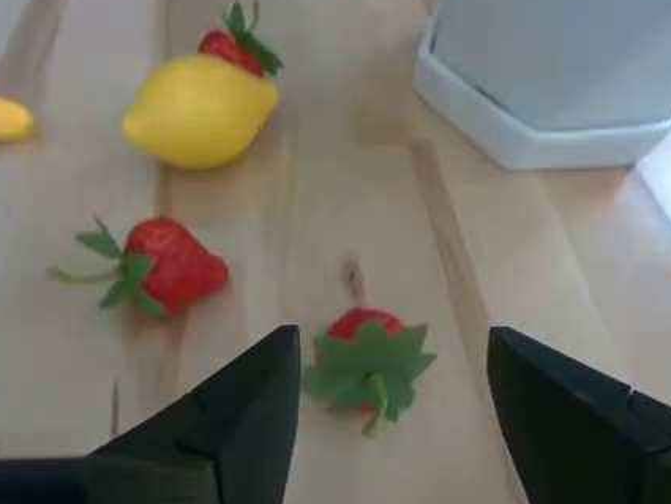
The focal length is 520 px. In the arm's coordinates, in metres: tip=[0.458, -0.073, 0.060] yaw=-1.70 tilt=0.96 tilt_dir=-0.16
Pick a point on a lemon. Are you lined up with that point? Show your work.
Lemon: at (199, 112)
Spot straight below the gripper: (383, 427)
Gap right in the image ≈ -0.070 m
Gap up in the image ≈ 0.109 m
Image right, in the arm's axes = (cos(yaw), sin(yaw)) = (cos(-1.70), sin(-1.70)) = (-0.129, -0.992)
Image up, in the arm's axes = (-sin(yaw), cos(yaw)) = (0.992, -0.129)
Move = gap right · image right + gap up · image up = -0.070 · (-0.129, -0.992) + 0.109 · (0.992, -0.129) = (0.117, 0.055) m
New position = tip + move = (0.458, -0.073) + (0.117, 0.055) = (0.575, -0.018) m
Length of the move = √(0.117² + 0.055²) = 0.129 m
Lined up (within 0.02 m)? 0.129 ≥ 0.02, so no
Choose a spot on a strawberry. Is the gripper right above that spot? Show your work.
Strawberry: at (368, 357)
Spot straight below the gripper: (383, 427)
Gap right in the image ≈ -0.006 m
Gap up in the image ≈ 0.015 m
Image right, in the arm's axes = (cos(yaw), sin(yaw)) = (cos(-1.70), sin(-1.70)) = (-0.129, -0.992)
Image up, in the arm's axes = (-sin(yaw), cos(yaw)) = (0.992, -0.129)
Move = gap right · image right + gap up · image up = -0.006 · (-0.129, -0.992) + 0.015 · (0.992, -0.129) = (0.016, 0.004) m
New position = tip + move = (0.458, -0.073) + (0.016, 0.004) = (0.474, -0.069) m
Length of the move = √(0.016² + 0.004²) = 0.016 m
Lined up (within 0.02 m)? 0.016 < 0.02, so yes
